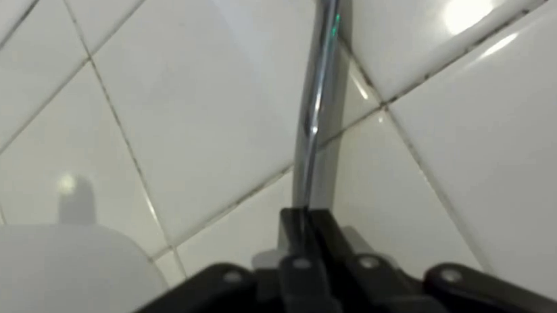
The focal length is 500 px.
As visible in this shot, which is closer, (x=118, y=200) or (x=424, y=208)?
(x=424, y=208)

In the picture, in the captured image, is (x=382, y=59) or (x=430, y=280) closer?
(x=430, y=280)

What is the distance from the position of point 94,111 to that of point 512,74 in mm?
187

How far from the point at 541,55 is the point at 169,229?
6.12 inches

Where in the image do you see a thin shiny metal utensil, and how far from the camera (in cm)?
(321, 77), 18.4 cm

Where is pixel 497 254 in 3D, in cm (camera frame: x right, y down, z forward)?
(6.7, 3.1, 16.2)

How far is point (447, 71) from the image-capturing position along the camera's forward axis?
0.565ft

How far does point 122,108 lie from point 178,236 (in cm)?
7.1

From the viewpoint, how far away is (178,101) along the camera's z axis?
0.224 m

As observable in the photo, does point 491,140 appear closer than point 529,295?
No

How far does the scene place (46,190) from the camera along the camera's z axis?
0.265m

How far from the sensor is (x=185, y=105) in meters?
0.221

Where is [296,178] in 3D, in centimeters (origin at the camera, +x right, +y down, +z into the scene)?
(0.6, 0.8, 18.5)

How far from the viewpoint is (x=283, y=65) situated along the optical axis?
200 mm

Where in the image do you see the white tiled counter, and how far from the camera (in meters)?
(205, 77), 0.217 meters

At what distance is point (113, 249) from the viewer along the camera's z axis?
0.730 feet

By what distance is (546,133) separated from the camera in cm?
15.8

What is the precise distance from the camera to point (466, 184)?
0.167 metres

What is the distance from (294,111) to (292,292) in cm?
9.9
